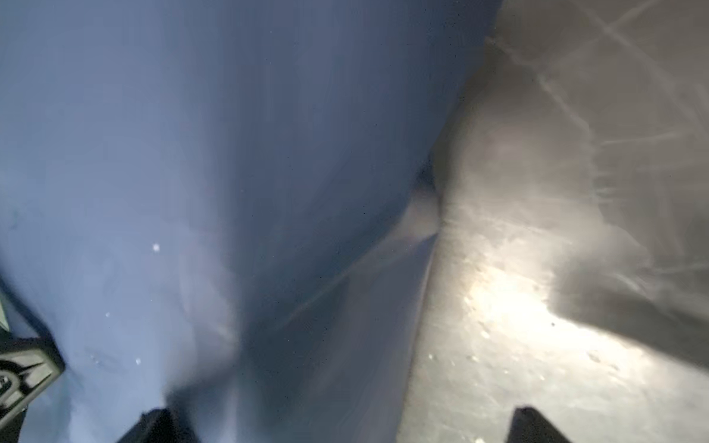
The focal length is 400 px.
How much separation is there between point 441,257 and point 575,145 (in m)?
0.05

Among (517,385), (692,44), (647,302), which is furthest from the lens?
(517,385)

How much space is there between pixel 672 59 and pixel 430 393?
11.9 cm

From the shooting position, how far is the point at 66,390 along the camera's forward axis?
0.14 meters

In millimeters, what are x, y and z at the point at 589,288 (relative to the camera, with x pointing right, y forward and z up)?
(62, 109, -16)

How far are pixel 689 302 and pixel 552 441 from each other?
0.152ft

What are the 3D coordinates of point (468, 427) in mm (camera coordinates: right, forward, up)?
(40, 146, -68)

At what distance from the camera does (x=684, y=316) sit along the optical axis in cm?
10.0

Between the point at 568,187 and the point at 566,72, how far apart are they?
0.087 ft

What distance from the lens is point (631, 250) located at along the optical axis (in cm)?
10.1

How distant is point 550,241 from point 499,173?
22 millimetres

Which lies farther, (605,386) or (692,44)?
(605,386)

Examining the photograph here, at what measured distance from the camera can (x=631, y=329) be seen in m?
0.11

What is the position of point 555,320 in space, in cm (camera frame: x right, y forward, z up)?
(5.7, 11.7, -2.6)

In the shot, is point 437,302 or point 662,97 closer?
point 662,97

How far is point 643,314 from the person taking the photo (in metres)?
0.10

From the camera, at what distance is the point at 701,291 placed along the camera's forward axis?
0.10 m

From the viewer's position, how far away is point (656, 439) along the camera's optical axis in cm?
11.3

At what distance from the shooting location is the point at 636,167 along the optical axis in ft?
0.31

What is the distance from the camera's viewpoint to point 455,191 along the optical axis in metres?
0.12

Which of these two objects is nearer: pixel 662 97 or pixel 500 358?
pixel 662 97

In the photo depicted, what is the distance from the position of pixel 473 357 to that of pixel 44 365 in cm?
14.8

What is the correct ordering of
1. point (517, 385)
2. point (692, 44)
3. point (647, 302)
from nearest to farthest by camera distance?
point (692, 44) → point (647, 302) → point (517, 385)
